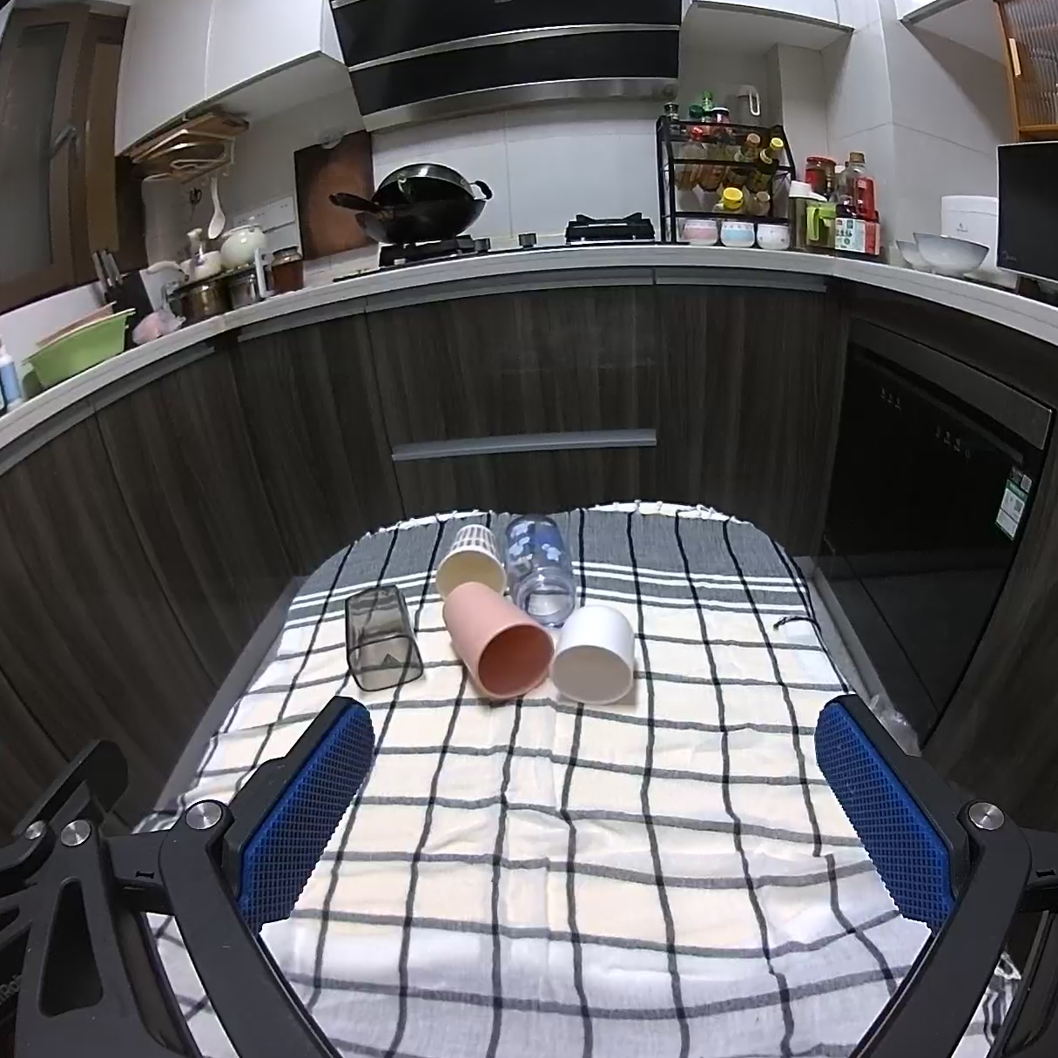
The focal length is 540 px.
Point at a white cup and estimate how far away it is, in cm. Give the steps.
Pixel: (593, 665)
Edge pixels: (585, 702), (608, 607)
Apparent size = sqrt((608 - 585)**2 + (702 - 607)**2) = 98 px
True size ~ 8.1 cm
Distance from the camera = focal length * true size / apparent size = 540 * 8.1 / 98 = 44.6 cm
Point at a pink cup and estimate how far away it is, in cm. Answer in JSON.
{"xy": [506, 650], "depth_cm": 45.2}
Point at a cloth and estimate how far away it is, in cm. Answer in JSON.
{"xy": [641, 886], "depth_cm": 29.0}
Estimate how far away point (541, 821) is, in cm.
33.5
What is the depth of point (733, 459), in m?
1.125
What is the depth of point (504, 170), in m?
1.235
